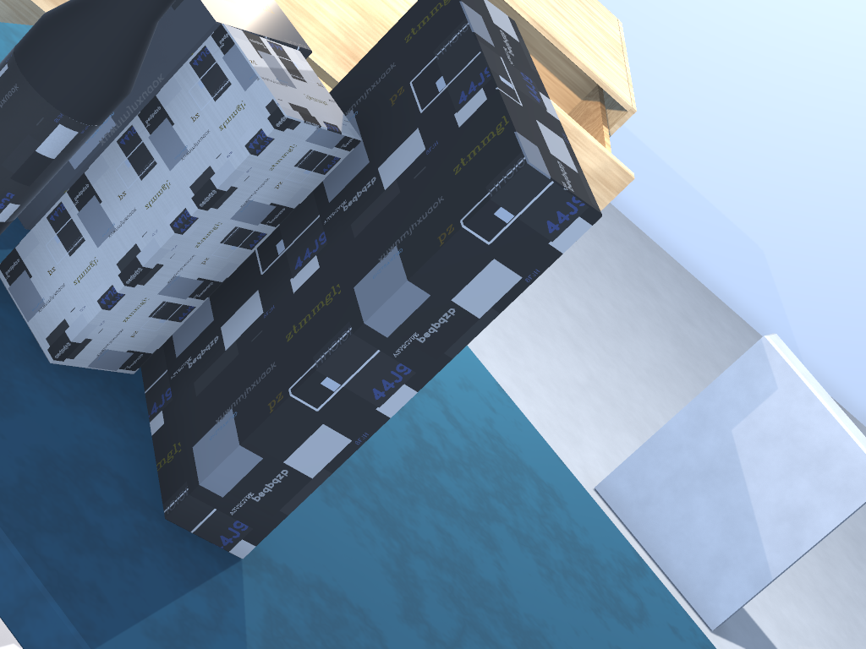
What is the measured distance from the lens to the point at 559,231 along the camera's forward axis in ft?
3.64

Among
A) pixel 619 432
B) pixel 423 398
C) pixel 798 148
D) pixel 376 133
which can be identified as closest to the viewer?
pixel 376 133

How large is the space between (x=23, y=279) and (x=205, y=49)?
0.17 meters

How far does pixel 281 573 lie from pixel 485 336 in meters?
2.32

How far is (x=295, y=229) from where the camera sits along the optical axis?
3.992ft

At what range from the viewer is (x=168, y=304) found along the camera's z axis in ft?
4.01

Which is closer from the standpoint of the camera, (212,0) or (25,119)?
(25,119)

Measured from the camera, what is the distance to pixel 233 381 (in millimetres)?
1189

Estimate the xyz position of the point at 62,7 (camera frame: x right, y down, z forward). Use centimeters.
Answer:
(-19.0, -16.3, 114.8)

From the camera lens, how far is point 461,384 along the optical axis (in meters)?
1.61

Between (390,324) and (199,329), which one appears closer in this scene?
(390,324)

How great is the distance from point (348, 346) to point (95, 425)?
0.16 meters

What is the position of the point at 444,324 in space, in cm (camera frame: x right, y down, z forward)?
(0.6, 0.0, 113.3)

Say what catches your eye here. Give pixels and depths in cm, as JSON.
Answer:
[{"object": "box", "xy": [368, 274], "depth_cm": 114.0}]

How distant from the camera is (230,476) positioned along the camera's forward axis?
116.7cm

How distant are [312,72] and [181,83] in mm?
78

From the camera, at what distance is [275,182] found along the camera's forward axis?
3.874ft

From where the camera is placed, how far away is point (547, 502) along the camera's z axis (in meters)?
1.57
